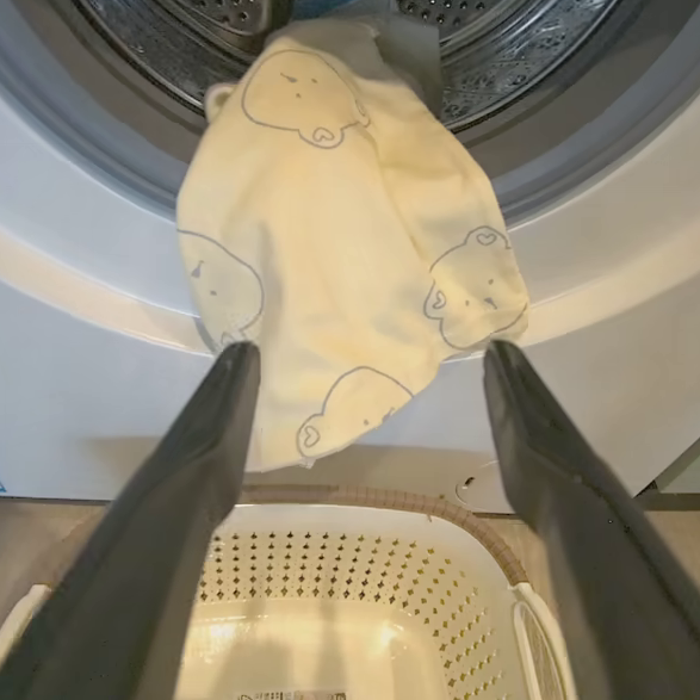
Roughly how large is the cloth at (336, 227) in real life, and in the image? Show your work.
Physical span ≈ 20.5 cm
Endpoints: (274, 40), (397, 410)
Apparent span = √((397 − 274)² + (410 − 40)²) = 390 px
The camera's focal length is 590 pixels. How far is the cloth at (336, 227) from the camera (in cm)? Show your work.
Depth = focal length × physical span ÷ apparent span = 590 × 20.5 ÷ 390 = 31.0 cm
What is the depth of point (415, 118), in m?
0.34
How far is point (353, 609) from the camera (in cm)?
45.1
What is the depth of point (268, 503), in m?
0.38
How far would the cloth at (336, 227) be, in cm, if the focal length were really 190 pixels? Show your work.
Depth = focal length × physical span ÷ apparent span = 190 × 20.5 ÷ 390 = 10.0 cm
